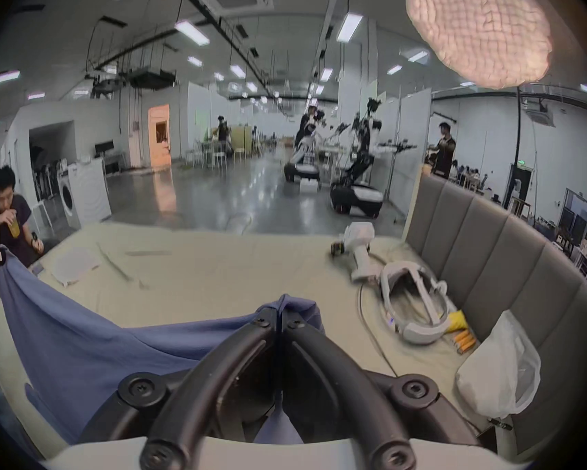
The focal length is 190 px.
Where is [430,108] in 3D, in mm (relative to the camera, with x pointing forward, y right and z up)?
(1582, 1637, 1438)

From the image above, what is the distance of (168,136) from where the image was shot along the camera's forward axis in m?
5.218

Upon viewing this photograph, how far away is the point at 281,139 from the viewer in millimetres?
6044

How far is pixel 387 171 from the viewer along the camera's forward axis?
3.056 meters

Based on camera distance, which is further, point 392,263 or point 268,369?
point 392,263

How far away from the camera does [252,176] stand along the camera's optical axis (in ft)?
13.363

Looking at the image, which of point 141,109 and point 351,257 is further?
point 141,109

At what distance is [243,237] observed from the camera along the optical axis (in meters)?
0.844

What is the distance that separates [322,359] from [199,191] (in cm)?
340.7

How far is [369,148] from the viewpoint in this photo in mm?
2039

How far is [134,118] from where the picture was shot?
4.400 meters

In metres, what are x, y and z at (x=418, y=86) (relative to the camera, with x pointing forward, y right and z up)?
(4.479, 4.432, 4.968)

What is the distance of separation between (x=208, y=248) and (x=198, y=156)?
578.8cm

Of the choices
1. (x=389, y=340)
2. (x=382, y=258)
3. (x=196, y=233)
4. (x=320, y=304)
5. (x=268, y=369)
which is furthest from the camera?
(x=196, y=233)

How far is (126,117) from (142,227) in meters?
7.005

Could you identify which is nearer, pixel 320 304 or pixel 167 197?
pixel 320 304

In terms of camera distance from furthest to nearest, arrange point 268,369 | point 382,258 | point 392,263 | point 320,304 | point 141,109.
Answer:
1. point 141,109
2. point 382,258
3. point 392,263
4. point 320,304
5. point 268,369

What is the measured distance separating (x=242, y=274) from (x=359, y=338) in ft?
1.337

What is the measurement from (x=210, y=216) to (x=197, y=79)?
20.969 feet

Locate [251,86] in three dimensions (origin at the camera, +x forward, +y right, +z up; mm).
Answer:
(5475, -1433, 5259)

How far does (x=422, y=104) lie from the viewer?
1.714 metres

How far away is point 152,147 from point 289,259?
7.405 meters

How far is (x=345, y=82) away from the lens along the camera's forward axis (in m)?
4.230
